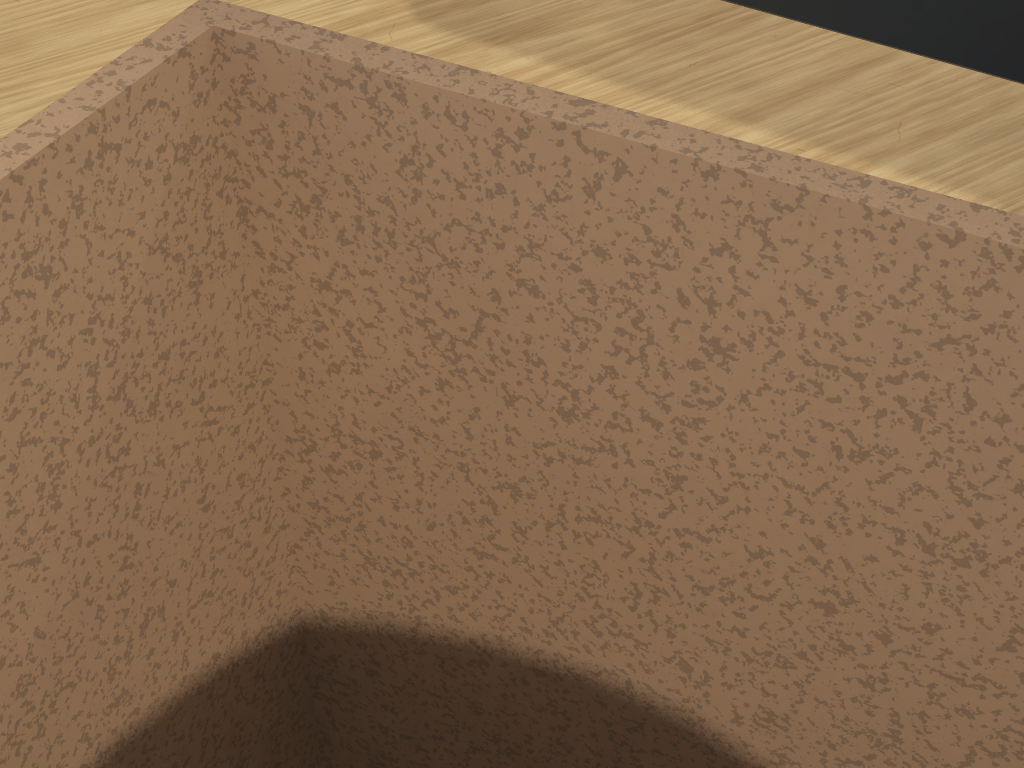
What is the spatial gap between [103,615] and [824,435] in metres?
0.117

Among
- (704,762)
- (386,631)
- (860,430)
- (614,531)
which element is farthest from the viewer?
(386,631)

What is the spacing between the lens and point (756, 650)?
26.2cm

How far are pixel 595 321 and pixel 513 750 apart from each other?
0.369 ft

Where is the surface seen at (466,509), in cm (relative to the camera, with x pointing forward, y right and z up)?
(27.7, -0.8, -2.1)

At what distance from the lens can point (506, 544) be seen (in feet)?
0.911

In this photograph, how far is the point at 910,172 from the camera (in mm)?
599

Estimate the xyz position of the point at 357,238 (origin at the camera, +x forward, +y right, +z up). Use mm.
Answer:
(250, -24, 22)

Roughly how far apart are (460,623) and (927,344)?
0.119m

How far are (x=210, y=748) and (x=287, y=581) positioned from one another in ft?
0.112

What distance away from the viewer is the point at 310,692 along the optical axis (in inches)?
13.32

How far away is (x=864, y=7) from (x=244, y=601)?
0.767 feet

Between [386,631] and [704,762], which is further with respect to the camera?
[386,631]

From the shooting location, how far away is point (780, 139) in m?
0.617

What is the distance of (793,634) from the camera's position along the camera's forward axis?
0.255 metres

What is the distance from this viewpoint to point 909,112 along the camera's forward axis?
0.631 meters

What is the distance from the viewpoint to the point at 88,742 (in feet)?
0.881

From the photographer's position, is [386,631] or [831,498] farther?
[386,631]

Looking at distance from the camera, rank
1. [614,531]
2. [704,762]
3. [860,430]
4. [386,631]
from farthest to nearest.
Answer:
[386,631] > [704,762] > [614,531] > [860,430]

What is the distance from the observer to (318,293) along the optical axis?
0.263 m

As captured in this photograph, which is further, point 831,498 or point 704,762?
point 704,762

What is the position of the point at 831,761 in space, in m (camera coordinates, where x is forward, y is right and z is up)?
(0.269, 0.053, -0.062)

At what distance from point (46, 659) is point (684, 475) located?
0.333 ft
